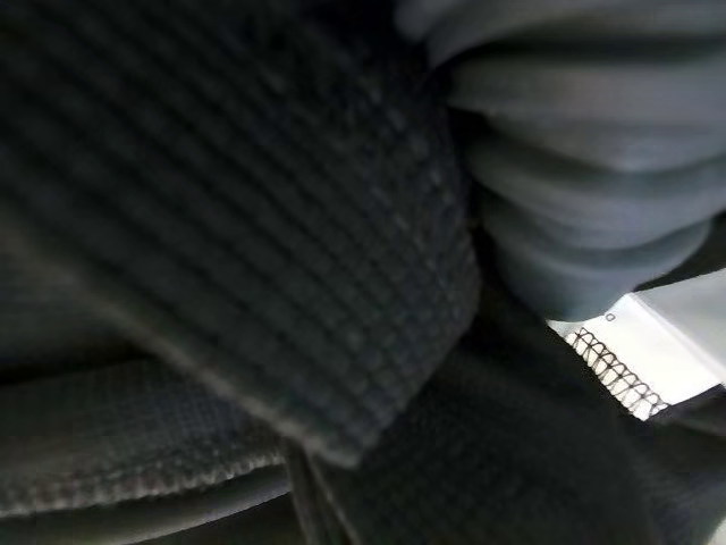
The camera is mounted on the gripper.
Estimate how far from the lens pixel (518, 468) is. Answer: Approximately 6.1 cm.
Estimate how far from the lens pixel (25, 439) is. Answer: Approximately 6.9 cm.
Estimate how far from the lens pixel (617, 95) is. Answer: Approximately 4.4 cm.
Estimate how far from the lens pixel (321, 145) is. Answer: Approximately 4.9 cm.
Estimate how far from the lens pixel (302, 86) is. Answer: Approximately 4.7 cm.
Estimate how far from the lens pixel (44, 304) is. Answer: Approximately 6.1 cm.
